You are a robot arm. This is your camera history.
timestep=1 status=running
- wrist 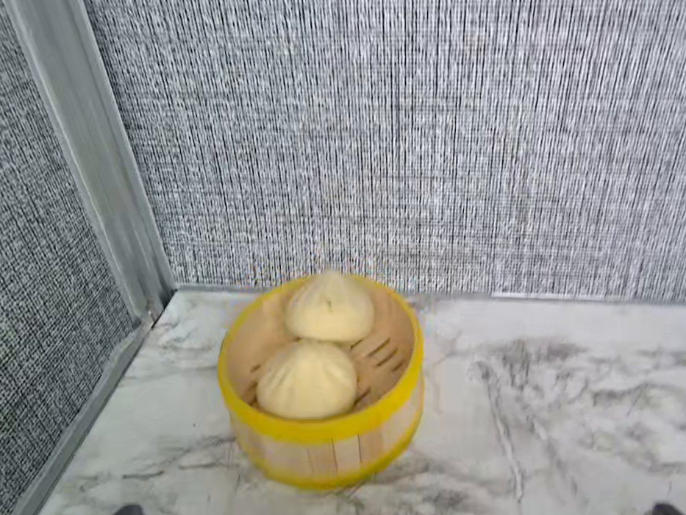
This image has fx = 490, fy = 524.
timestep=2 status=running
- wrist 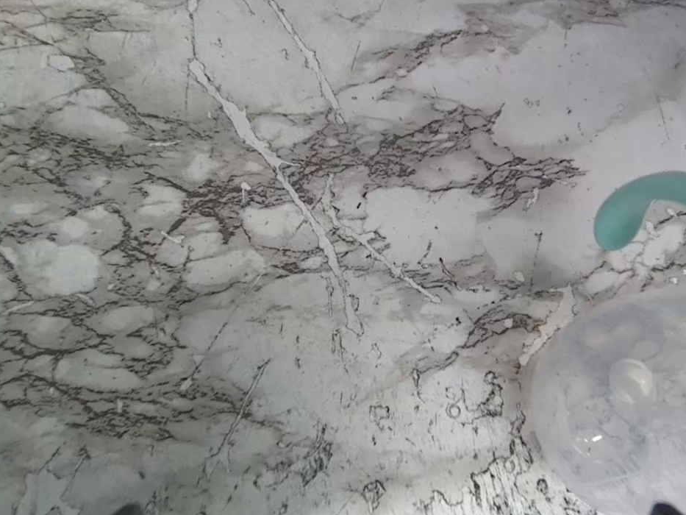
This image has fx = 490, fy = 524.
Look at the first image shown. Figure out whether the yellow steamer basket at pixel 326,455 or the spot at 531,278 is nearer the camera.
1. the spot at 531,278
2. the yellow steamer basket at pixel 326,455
2

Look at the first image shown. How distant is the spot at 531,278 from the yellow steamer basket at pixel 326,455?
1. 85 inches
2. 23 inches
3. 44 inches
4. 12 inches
4

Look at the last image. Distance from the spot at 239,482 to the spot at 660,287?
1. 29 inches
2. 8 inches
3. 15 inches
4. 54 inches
2

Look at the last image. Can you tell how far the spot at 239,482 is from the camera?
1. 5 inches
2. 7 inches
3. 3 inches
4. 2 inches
2

